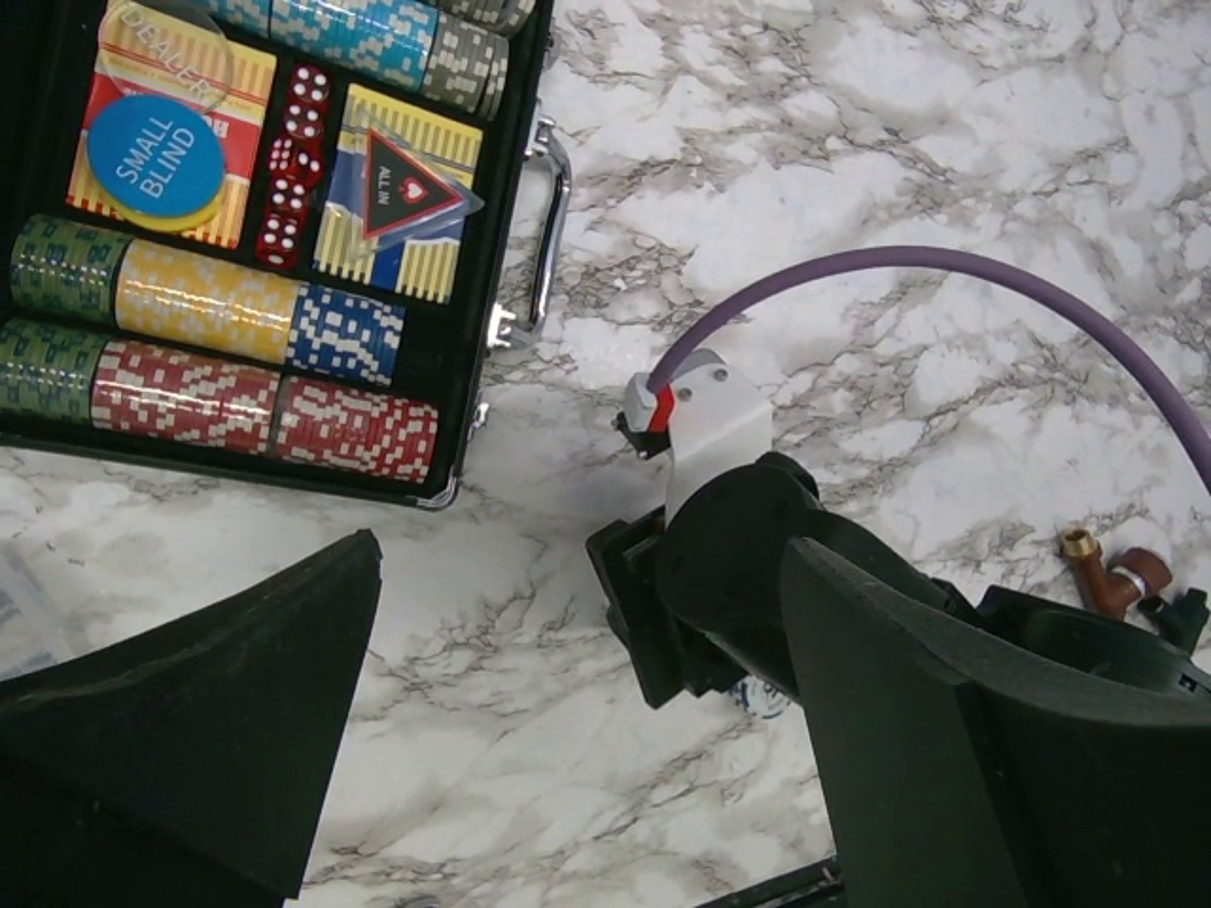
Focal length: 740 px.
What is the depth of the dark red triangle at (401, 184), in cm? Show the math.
Physical size ≈ 4.2 cm
Endpoints: (366, 184), (456, 184)
Size in pixels = 456 - 366 = 90 px
Distance = focal length · physical size / size in pixels = 740 · 4.2 / 90 = 34.5 cm
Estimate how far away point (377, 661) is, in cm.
39.3
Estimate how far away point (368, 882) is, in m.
0.40
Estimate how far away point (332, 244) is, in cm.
34.8
